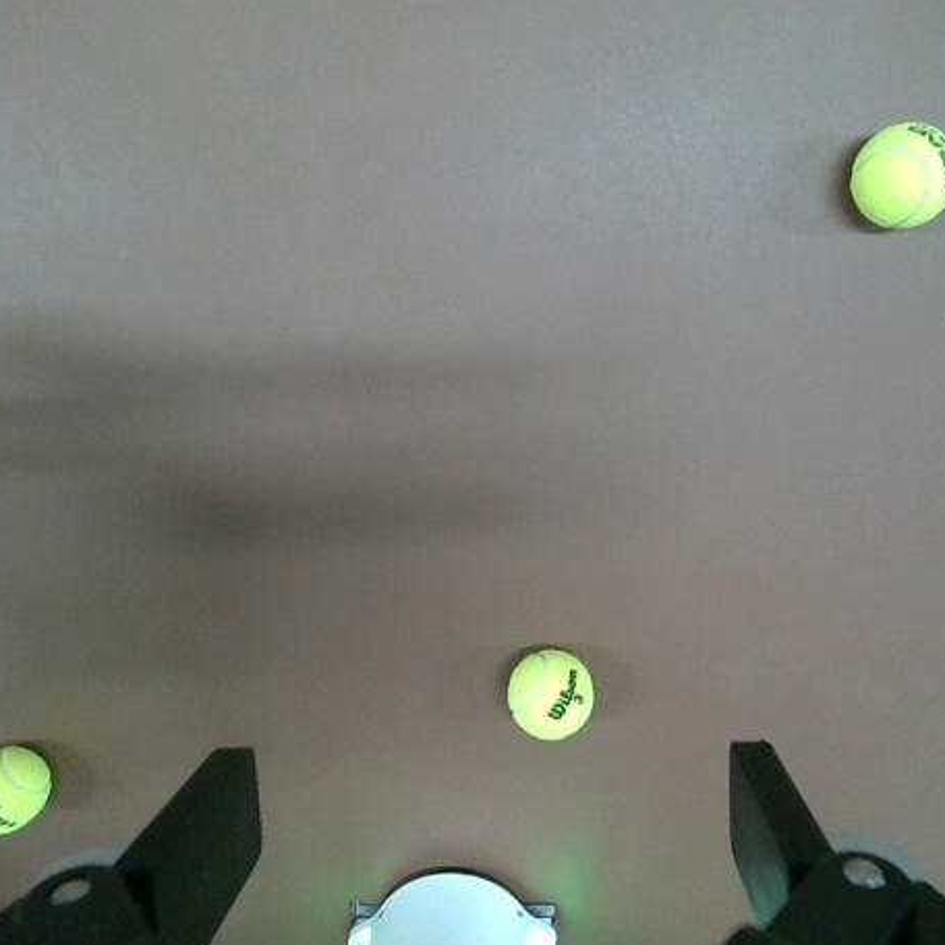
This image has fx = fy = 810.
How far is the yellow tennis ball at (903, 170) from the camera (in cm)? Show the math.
Actual size: about 6.5 cm
Edge pixels: (889, 127), (921, 223)
Apparent size = sqrt((921 - 889)^2 + (223 - 127)^2) = 101 px
Depth = focal length * actual size / apparent size = 810 * 6.5 / 101 = 52.1 cm
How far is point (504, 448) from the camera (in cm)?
61.5
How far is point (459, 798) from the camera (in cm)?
70.2
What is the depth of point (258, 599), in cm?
65.0
